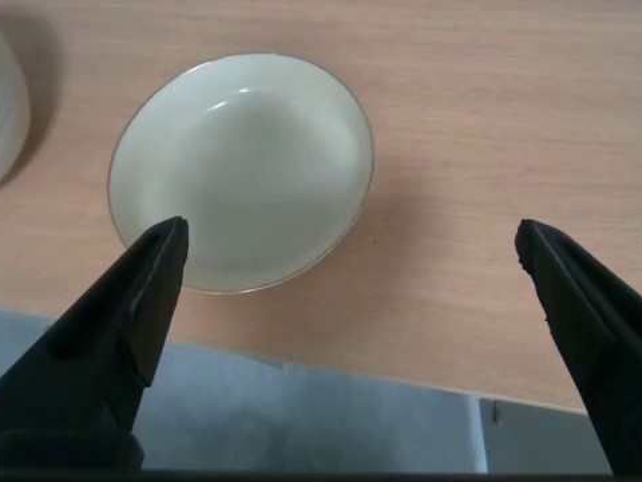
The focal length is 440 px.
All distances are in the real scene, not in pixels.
Distance (the point at (310, 109), the point at (273, 305)): 119 mm
more distant: the point at (392, 312) or the point at (0, 238): The point at (0, 238)
measured distance the point at (0, 238) to the point at (216, 158): 133 mm
distant one of the point at (339, 305), the point at (310, 109): The point at (310, 109)
the point at (273, 305) z distance from camera: 221 mm
the point at (181, 119) z-depth: 259 mm
estimated depth of the point at (216, 158): 260 mm
the point at (392, 312) to the point at (181, 119) straight line: 165 mm
